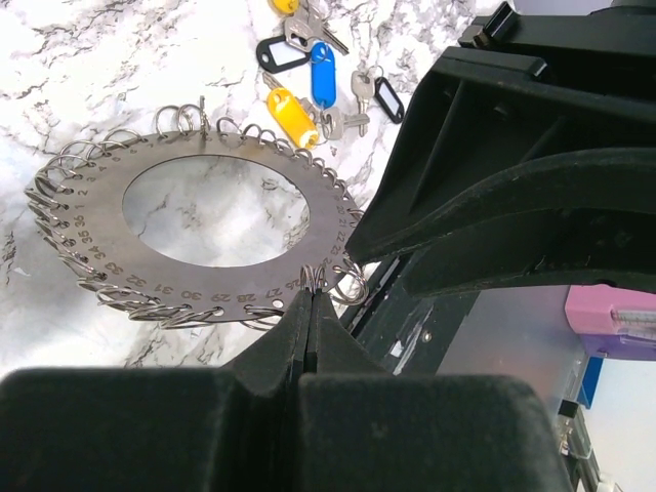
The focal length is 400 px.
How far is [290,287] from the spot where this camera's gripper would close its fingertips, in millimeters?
15

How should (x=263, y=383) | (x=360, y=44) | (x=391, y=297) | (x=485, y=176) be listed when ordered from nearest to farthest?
1. (x=263, y=383)
2. (x=485, y=176)
3. (x=360, y=44)
4. (x=391, y=297)

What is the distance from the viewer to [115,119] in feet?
0.69

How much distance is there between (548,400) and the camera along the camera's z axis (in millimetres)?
673

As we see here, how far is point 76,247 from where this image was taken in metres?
0.15

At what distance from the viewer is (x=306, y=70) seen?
295mm

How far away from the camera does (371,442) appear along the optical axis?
0.03 meters

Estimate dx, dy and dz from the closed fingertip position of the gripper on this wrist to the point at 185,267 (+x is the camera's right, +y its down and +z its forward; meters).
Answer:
(-0.051, -0.012, 0.010)

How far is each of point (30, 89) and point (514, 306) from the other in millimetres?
569

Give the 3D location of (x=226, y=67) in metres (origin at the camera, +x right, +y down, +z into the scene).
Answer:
(-0.066, -0.116, 0.251)

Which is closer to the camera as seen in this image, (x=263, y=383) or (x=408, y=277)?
(x=263, y=383)

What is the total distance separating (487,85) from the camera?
11.8 centimetres

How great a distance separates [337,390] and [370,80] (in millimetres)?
348

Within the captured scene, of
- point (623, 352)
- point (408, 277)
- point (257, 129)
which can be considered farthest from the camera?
point (623, 352)

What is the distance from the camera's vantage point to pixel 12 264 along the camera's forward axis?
0.18 m

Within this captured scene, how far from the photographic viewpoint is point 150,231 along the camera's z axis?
0.736 ft

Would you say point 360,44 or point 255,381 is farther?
point 360,44

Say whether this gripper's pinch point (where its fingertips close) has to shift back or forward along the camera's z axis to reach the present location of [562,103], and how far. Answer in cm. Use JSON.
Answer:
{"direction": "back", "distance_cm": 5.3}

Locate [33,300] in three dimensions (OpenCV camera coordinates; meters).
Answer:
(-0.141, 0.024, 0.188)

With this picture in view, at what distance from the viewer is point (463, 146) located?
0.443 feet

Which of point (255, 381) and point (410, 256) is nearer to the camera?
point (255, 381)

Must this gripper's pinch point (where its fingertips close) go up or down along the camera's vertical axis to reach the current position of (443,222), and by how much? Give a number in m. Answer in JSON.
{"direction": "up", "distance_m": 0.028}

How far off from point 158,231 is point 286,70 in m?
0.14

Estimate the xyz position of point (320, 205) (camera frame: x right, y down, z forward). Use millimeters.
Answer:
(-5, -23, 203)

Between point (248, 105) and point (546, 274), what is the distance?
20.6 centimetres

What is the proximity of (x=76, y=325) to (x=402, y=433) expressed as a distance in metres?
0.22

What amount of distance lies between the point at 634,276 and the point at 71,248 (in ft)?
0.64
